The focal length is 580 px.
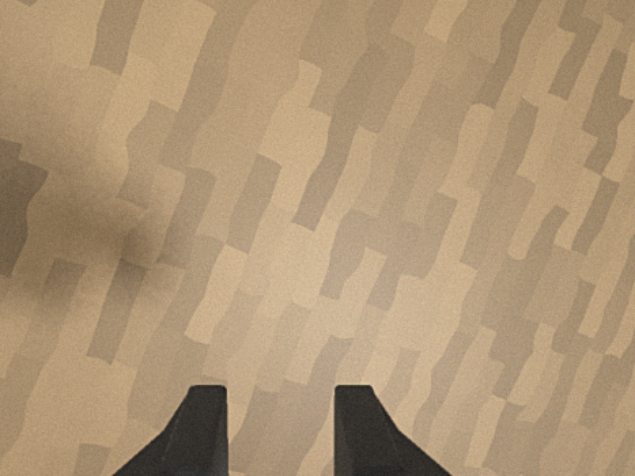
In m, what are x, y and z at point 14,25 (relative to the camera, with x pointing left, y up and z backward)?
(0.082, 0.058, -0.151)

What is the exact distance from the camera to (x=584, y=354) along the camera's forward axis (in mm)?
247

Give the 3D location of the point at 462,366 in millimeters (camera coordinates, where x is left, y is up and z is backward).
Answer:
(-54, -48, -226)

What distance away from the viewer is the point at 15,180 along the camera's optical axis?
0.158 m

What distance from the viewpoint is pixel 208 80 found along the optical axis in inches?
6.81

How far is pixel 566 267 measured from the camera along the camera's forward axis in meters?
0.236

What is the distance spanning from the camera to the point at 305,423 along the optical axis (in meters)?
0.205

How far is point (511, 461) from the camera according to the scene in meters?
0.243

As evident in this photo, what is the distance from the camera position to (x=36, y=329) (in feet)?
0.547

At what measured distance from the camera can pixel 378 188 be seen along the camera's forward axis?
0.656 ft

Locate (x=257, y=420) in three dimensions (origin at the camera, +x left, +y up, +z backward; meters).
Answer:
(0.021, -0.062, -0.198)

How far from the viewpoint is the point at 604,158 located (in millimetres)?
233
